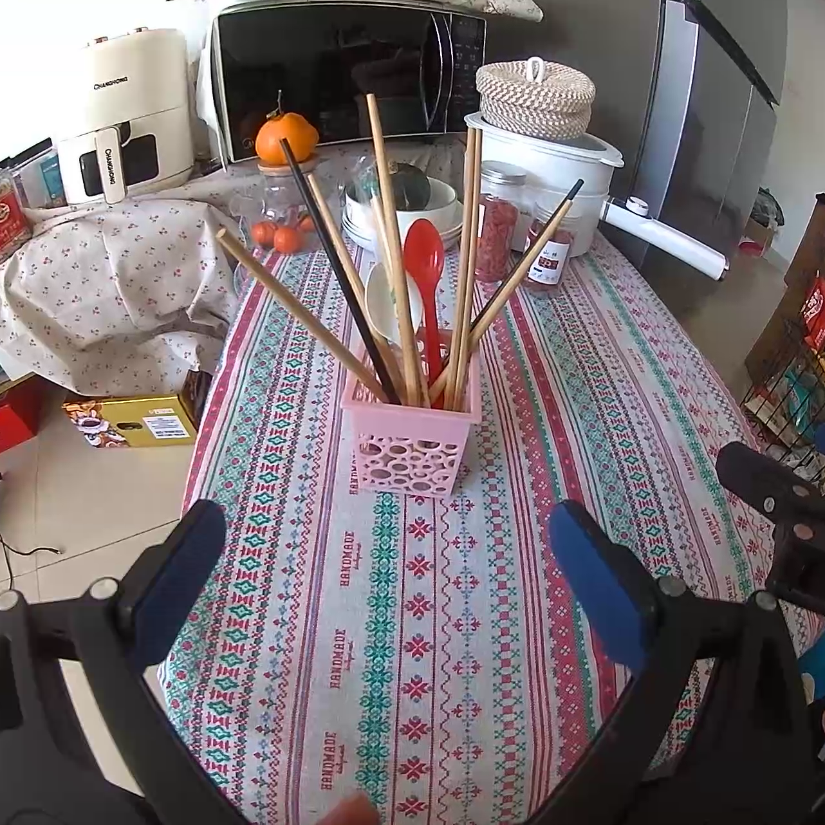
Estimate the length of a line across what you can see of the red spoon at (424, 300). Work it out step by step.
Real span: about 10.1 cm
Edge pixels: (423, 219), (426, 373)
Span in pixels = sqrt((426 - 423)^2 + (373 - 219)^2) = 154 px
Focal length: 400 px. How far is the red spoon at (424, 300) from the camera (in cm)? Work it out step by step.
Distance from the camera = focal length * real span / span in pixels = 400 * 10.1 / 154 = 26.2 cm
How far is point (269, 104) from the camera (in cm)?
43.7
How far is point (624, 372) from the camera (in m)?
0.376
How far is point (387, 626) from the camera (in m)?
0.220
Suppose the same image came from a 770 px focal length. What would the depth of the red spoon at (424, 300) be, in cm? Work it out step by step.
Distance from the camera = focal length * real span / span in pixels = 770 * 10.1 / 154 = 50.5 cm
